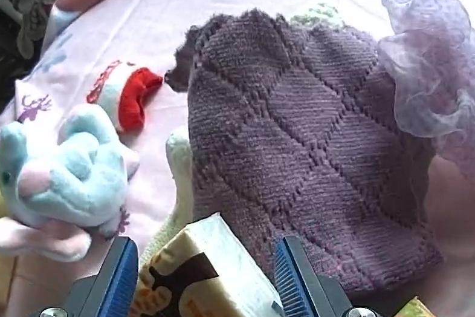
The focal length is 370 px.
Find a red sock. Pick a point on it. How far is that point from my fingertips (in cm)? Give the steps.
Where the fingertips would meet: at (207, 252), depth ≈ 12.9 cm
Red sock: at (129, 92), depth ≈ 29.1 cm
Ahead = object depth - fingertip depth = 29.1 - 12.9 = 16.2 cm
Right of the fingertips ≈ -6.1 cm
Down from the fingertips ≈ -8.2 cm
Distance = √(ahead² + right² + down²) = √(16.2² + (-6.1)² + (-8.2)²) = 19.2 cm
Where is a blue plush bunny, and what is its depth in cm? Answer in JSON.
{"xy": [63, 183], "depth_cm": 20.5}
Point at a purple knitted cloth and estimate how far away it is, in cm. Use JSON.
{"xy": [298, 147], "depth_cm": 14.9}
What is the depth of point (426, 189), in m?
0.160
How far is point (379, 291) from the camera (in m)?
0.138
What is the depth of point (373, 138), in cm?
15.3
